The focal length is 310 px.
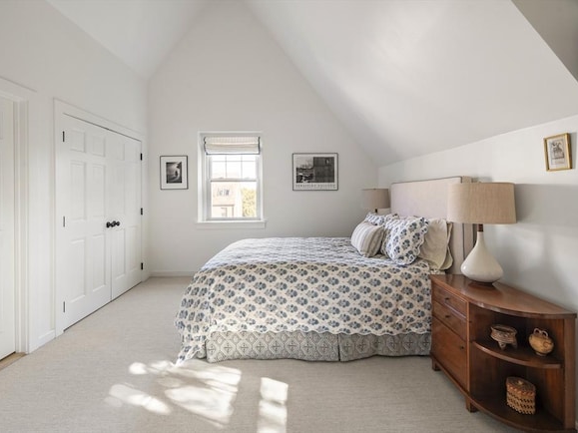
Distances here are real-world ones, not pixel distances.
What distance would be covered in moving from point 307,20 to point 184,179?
8.78 ft

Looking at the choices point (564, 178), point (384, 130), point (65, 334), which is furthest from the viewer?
point (384, 130)

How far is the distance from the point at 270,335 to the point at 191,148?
10.6 ft

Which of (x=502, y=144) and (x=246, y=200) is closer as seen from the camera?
(x=502, y=144)

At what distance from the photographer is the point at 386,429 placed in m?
1.57

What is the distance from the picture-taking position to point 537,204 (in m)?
1.74

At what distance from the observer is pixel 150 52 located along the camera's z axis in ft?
13.3

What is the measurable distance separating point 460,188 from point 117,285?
3.73 m

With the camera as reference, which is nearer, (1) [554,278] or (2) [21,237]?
(1) [554,278]

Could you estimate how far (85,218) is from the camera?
3.08 m

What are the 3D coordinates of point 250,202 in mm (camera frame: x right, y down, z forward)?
(-609, -225, 4780)

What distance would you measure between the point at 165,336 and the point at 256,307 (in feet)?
3.26

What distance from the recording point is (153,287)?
402 centimetres

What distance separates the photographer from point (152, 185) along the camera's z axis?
14.8 ft

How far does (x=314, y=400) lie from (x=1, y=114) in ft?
9.52

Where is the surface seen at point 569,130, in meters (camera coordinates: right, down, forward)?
(1.38, -0.43, 1.54)

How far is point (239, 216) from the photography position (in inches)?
188

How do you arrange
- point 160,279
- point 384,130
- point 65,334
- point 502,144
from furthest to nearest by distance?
point 160,279, point 384,130, point 65,334, point 502,144

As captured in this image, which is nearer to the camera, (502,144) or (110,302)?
(502,144)

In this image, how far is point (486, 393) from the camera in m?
1.68

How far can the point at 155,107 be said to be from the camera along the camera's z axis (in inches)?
176

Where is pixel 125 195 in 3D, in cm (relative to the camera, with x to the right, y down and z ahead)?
(-207, -27, 385)

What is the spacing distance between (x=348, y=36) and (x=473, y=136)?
1.28 meters
